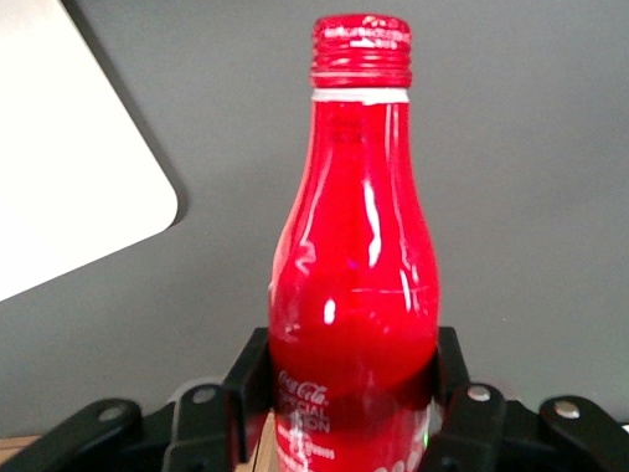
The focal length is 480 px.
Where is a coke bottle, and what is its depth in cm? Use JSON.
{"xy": [354, 285], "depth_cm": 12.0}
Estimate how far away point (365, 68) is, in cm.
11.9
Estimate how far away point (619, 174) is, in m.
0.531
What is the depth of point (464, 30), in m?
0.468
